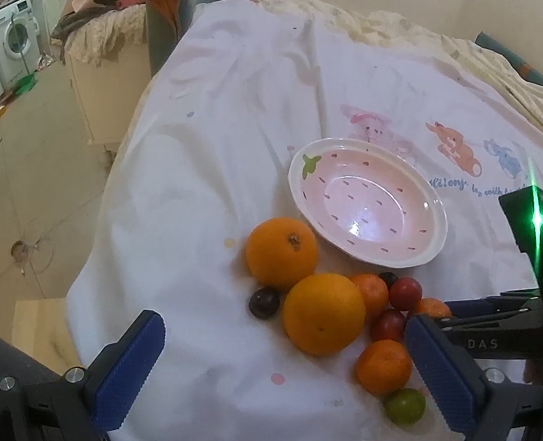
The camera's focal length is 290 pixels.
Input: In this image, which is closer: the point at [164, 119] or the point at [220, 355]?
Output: the point at [220, 355]
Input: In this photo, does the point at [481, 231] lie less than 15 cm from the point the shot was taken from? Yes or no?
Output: no
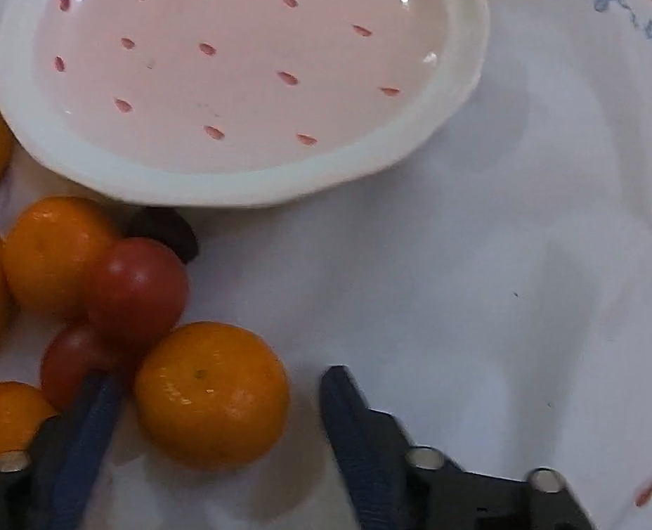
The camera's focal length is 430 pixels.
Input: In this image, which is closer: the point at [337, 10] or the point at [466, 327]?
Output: the point at [466, 327]
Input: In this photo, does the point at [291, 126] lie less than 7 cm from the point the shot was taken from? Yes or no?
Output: no
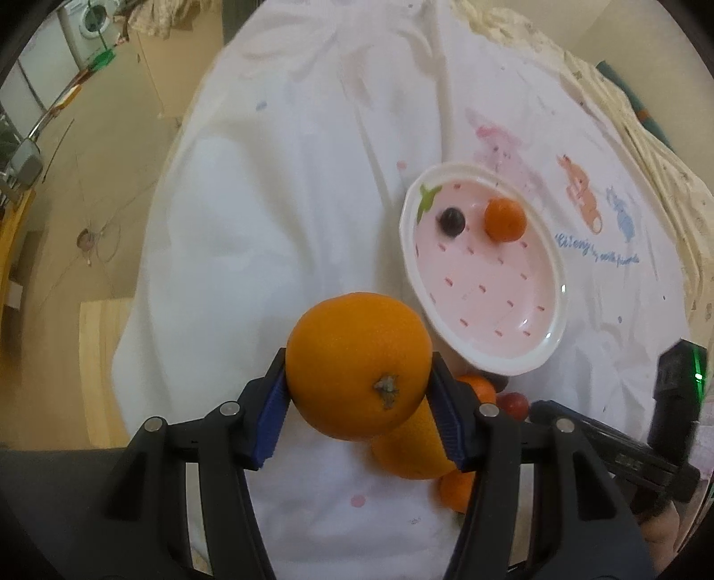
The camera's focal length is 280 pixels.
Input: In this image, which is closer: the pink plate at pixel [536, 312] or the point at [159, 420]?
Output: the point at [159, 420]
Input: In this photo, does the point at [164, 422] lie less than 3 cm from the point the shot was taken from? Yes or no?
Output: no
